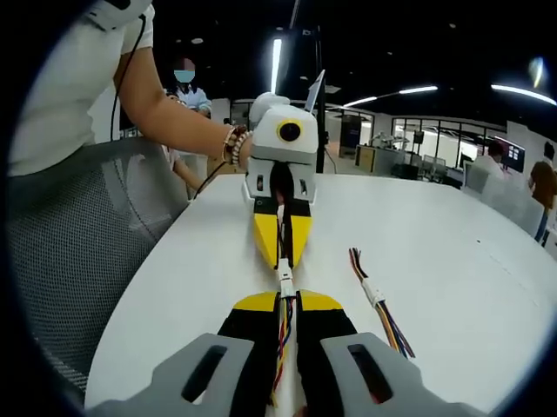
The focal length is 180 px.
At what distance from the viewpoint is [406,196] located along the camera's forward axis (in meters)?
0.462

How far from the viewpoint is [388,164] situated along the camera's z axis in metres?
4.259

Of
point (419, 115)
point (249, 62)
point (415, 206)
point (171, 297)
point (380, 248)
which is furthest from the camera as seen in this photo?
point (419, 115)

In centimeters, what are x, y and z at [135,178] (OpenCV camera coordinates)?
(-24.5, -5.5, 22.5)

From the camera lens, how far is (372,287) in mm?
154

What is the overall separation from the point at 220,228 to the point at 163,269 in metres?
0.115

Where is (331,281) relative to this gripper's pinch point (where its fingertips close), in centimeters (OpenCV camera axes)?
(3.7, 1.6, 5.1)

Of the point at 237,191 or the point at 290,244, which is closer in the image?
the point at 290,244

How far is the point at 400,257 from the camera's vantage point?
0.208m

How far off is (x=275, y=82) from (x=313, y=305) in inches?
223.34

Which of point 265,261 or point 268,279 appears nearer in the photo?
point 268,279

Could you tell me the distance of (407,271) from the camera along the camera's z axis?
0.182m

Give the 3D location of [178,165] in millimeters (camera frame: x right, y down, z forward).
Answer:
(-543, -240, 810)

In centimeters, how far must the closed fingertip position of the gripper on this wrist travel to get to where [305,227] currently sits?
5.8

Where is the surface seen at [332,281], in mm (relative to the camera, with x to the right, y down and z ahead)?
(49, 72, 178)

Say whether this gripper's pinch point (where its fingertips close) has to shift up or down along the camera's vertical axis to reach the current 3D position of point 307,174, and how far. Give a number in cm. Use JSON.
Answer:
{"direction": "up", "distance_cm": 10.0}

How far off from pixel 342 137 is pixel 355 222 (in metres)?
5.924

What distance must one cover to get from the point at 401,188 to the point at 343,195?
29.5 centimetres

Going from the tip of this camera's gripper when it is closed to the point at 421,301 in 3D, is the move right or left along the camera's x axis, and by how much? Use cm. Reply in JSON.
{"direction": "right", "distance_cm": 13.2}

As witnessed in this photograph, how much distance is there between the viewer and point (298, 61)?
122.67 inches

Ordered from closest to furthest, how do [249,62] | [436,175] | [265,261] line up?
[265,261] → [249,62] → [436,175]

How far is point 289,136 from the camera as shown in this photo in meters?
0.189

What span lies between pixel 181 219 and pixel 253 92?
613.7 centimetres

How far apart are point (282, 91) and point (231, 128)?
592.7 centimetres

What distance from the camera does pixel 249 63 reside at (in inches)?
126.19

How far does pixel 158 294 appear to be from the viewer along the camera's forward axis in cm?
14.1
